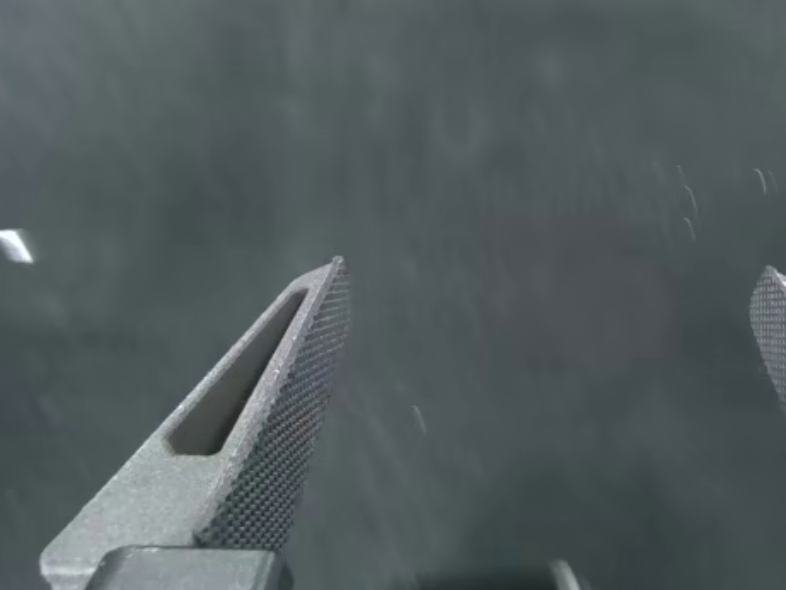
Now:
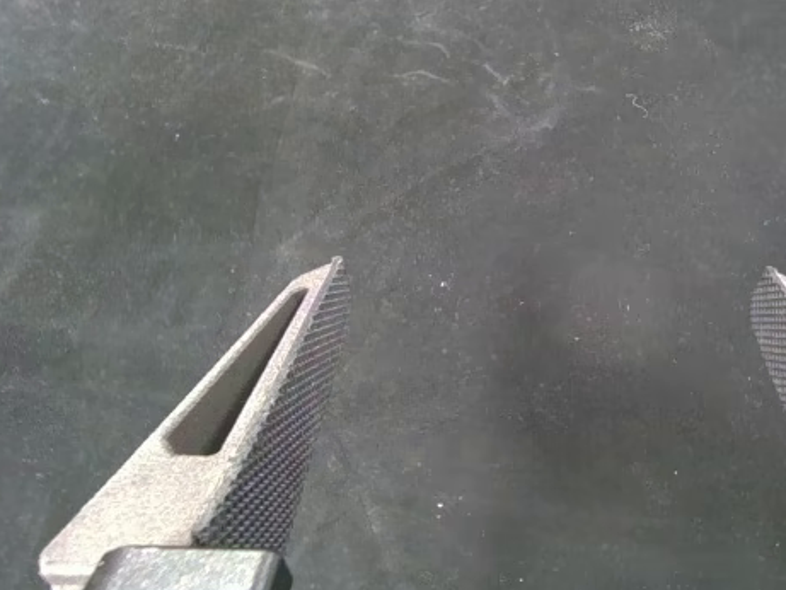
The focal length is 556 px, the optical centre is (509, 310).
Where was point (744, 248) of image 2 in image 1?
[623, 234]
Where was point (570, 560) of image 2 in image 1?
[511, 450]
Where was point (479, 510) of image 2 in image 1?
[450, 424]
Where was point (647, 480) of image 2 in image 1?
[559, 396]
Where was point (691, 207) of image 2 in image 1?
[586, 206]
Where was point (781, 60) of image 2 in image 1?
[652, 88]
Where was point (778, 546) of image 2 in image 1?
[644, 431]
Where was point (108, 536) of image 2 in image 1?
on the gripper
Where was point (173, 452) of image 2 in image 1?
on the gripper
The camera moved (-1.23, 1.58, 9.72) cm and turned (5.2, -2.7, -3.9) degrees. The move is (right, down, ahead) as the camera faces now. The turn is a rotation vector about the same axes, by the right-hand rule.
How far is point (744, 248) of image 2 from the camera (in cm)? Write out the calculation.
In image 1: (623, 234)
Lens distortion: small
Corrected for the turn = (623, 234) rotated by (-5.2, 2.7, 3.9) degrees = (653, 293)
Shift in x = 653 - 744 = -91 px
Pixels from centre = 653 - 509 = 144 px
Depth = (focal length · move right - pixels from centre · move ahead) / shift = (556 · (-1.23) - 144 · 9.72) / (-91) = (-683.88 - 1399.68) / (-91) = -2083.56 / (-91) = 22.9 cm
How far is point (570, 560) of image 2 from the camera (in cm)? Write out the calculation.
In image 1: (511, 450)
Lens distortion: small
Corrected for the turn = (511, 450) rotated by (-5.2, 2.7, 3.9) degrees = (526, 506)
Shift in y = 506 - 560 = -54 px
Pixels from centre = 506 - 310 = 196 px
Depth = (focal length · move down - pixels from centre · move ahead) / shift = (556 · 1.58 - 196 · 9.72) / (-54) = (878.48 - 1905.12) / (-54) = -1026.64 / (-54) = 19.0 cm
